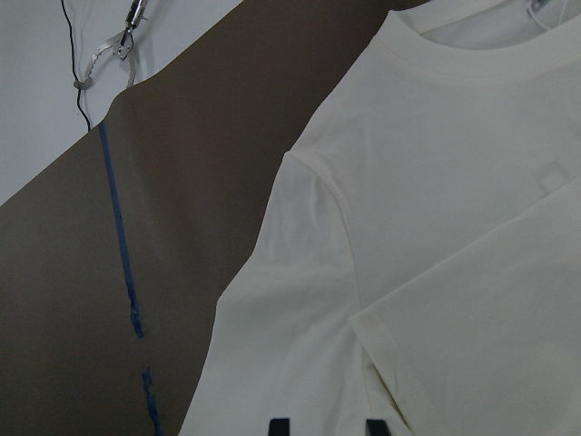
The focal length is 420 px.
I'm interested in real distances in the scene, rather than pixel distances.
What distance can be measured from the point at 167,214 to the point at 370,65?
227 mm

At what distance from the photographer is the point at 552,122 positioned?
25.1cm

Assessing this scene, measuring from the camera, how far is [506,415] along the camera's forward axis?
0.23 m

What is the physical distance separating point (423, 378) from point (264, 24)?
32.2 centimetres

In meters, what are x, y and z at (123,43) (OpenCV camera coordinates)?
(-0.260, -0.267, 0.646)

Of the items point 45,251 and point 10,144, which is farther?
point 10,144

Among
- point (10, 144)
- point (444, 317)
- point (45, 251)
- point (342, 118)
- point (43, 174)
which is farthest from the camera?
point (10, 144)

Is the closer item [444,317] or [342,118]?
[444,317]

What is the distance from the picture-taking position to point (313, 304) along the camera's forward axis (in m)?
0.31

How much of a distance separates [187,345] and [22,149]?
2.012 ft

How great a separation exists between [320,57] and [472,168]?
15.7 centimetres

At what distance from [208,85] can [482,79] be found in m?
0.25

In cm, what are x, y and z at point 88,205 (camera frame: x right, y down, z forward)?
(-22.6, -1.2, 46.8)

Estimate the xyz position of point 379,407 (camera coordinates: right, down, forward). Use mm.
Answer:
(56, 122, 267)

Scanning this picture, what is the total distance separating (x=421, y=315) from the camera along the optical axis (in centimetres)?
26.5

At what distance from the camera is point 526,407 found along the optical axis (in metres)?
0.23

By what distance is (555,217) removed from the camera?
240 mm

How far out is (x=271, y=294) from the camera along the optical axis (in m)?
0.33

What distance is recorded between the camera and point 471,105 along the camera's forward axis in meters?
0.28

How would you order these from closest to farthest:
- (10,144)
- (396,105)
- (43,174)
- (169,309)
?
(396,105) → (169,309) → (43,174) → (10,144)

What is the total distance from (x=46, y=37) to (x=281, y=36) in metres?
0.65

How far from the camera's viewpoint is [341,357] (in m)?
0.29

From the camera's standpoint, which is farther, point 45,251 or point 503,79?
point 45,251
